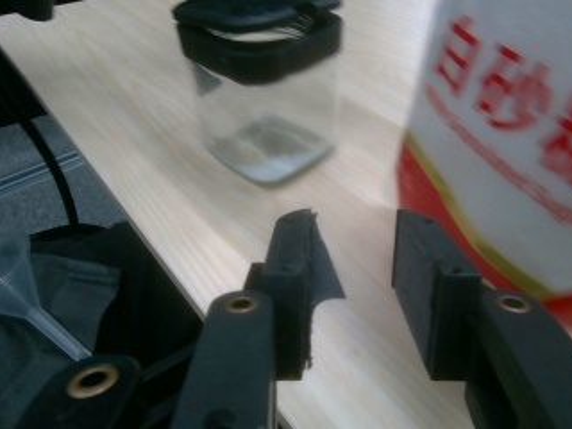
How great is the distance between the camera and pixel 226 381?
0.054m

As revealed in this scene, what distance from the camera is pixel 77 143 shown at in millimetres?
282

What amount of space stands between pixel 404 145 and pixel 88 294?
0.766ft

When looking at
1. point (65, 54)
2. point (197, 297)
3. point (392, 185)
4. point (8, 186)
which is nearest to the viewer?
point (197, 297)

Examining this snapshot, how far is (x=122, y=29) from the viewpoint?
426 mm

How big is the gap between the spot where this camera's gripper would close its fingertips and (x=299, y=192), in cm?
12.7

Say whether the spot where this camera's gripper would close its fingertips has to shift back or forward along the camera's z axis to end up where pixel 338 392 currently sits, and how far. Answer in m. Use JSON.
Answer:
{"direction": "forward", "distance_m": 0.041}

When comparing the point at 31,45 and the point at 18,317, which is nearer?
the point at 18,317

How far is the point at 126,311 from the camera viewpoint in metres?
0.273

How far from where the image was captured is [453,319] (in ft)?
0.228

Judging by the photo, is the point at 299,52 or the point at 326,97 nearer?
the point at 299,52

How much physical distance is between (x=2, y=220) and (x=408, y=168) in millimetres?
1248

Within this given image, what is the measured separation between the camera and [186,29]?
20.4cm

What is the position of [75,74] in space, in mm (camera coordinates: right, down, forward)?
(-184, -124, 356)

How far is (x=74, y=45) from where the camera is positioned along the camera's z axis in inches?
15.76

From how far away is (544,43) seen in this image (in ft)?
0.299

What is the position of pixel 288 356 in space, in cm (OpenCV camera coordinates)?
(0.1, 2.8, 7.6)

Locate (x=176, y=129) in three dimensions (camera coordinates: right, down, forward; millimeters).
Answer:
(-79, -62, 291)

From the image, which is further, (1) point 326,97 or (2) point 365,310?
(1) point 326,97

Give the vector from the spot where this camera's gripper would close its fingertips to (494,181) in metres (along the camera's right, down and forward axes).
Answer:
(0.047, -0.017, 0.005)

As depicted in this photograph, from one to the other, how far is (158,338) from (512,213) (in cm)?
23.0

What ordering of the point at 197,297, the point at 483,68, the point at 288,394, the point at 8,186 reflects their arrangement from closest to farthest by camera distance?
1. the point at 483,68
2. the point at 288,394
3. the point at 197,297
4. the point at 8,186

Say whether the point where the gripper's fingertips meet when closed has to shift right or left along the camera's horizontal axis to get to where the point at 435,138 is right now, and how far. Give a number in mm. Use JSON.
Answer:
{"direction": "right", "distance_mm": 37}

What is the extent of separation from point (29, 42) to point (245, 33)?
33.1 cm

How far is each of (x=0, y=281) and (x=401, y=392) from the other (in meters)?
0.269

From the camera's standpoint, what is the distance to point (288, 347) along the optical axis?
76 millimetres

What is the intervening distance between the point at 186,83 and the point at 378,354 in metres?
0.277
